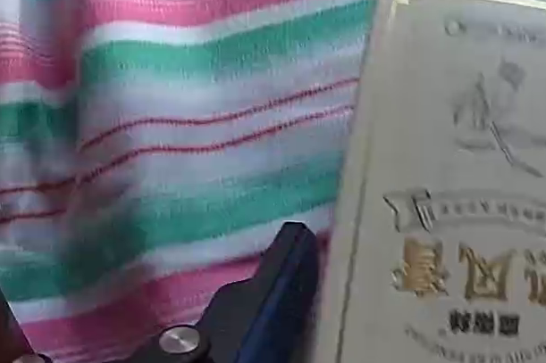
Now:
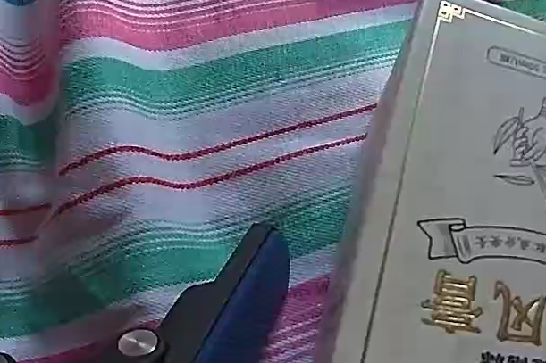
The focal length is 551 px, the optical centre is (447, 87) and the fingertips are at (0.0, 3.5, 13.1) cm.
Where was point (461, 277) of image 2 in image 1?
[427, 243]
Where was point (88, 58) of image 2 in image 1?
[107, 42]
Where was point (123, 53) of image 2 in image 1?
[139, 35]
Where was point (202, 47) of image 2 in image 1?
[211, 26]
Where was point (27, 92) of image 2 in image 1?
[53, 77]
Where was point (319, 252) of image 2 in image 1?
[318, 209]
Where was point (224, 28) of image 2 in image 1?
[232, 6]
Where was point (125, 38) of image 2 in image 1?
[141, 21]
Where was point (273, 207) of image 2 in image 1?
[276, 169]
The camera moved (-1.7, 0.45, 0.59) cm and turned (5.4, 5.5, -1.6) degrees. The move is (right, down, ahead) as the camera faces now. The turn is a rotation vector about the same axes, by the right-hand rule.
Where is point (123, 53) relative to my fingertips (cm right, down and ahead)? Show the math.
Match in image 1: (139, 35)
Lens distortion: large, but it has little effect on this depth
Without the rotation = (139, 35) rotated by (-5.4, -5.5, 1.6) degrees = (68, 76)
Disparity in x = 68 - 123 = -55 px
Pixels from centre = 68 - 447 = -379 px
Depth = (focal length · move right - pixels from centre · move ahead) / disparity = (551 · (-1.7) - (-379) · 0.59) / (-55) = (-936.7 - (-223.61)) / (-55) = -713.09 / (-55) = 13.0 cm
Right of the camera ≈ -8.7 cm
Down from the camera ≈ -0.9 cm
Offset = (right, down, depth) - fingertips = (-8.7, -0.9, 13.0) - (0.0, 3.5, 13.1) = (-8.7, -4.4, -0.1) cm
Between the fingers? no
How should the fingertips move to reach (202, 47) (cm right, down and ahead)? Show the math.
Match in image 1: (211, 26)
Lens distortion: large, but it has little effect on this depth
Without the rotation = (211, 26) rotated by (-5.4, -5.5, 1.6) degrees = (149, 69)
Disparity in x = 149 - 202 = -53 px
Pixels from centre = 149 - 447 = -298 px
Depth = (focal length · move right - pixels from centre · move ahead) / disparity = (551 · (-1.7) - (-298) · 0.59) / (-53) = (-936.7 - (-175.82)) / (-53) = -760.88 / (-53) = 14.4 cm
Right of the camera ≈ -6.9 cm
Down from the camera ≈ -1.1 cm
Offset = (right, down, depth) - fingertips = (-6.9, -1.1, 14.4) - (0.0, 3.5, 13.1) = (-6.9, -4.6, 1.3) cm
Between the fingers? no
